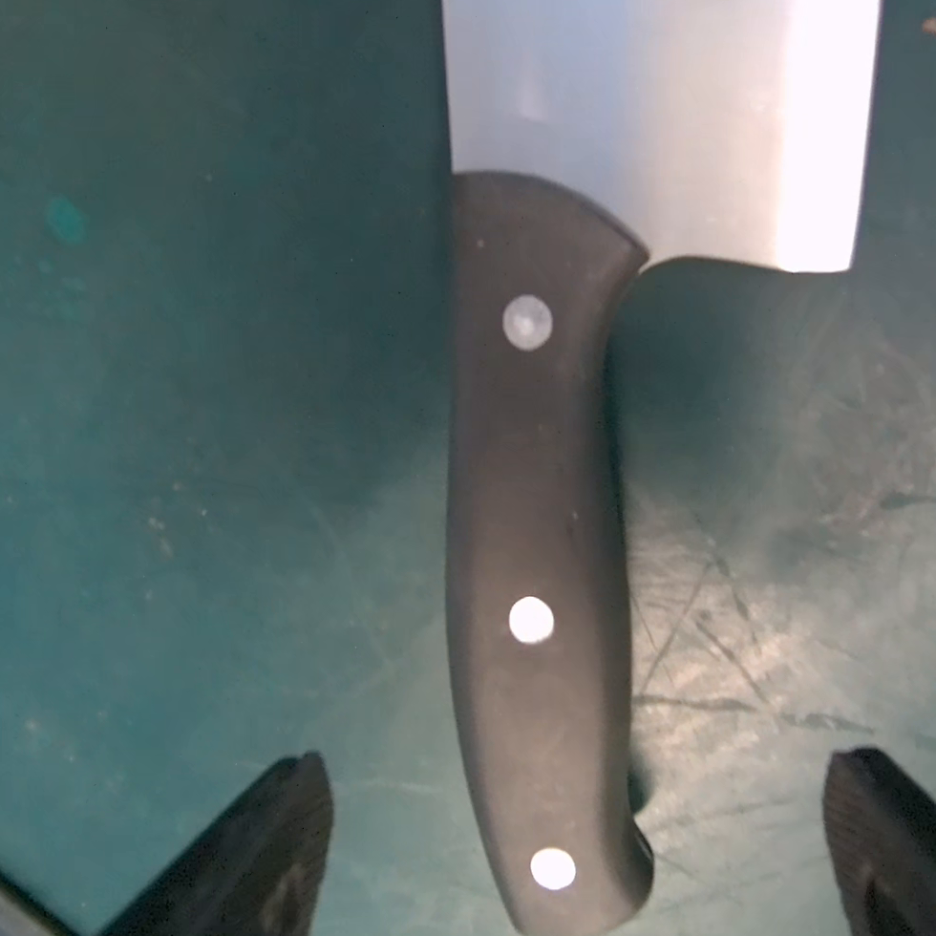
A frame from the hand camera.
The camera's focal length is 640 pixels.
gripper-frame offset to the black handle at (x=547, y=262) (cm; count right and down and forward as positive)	-1, -7, 4
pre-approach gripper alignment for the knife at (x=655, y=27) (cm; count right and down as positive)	1, -10
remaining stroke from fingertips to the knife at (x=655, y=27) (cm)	6
